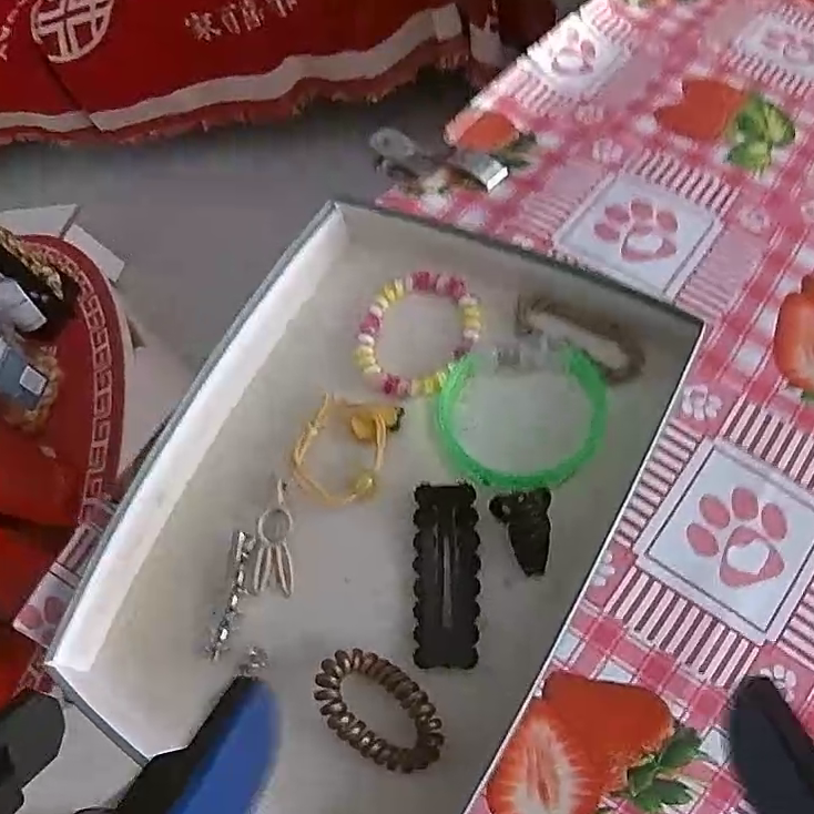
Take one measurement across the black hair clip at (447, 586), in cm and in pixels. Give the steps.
Physical size ≈ 7.9 cm
Edge pixels: (447, 485), (447, 667)
Apparent size = 667 − 485 = 182 px
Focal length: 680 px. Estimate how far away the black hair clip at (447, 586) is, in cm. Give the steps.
Depth = focal length × physical size / apparent size = 680 × 7.9 / 182 = 29.5 cm
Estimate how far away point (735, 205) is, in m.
0.349
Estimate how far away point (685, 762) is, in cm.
26.8
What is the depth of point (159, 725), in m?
0.294
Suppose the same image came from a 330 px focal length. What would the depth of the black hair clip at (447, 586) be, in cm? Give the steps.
Depth = focal length × physical size / apparent size = 330 × 7.9 / 182 = 14.3 cm
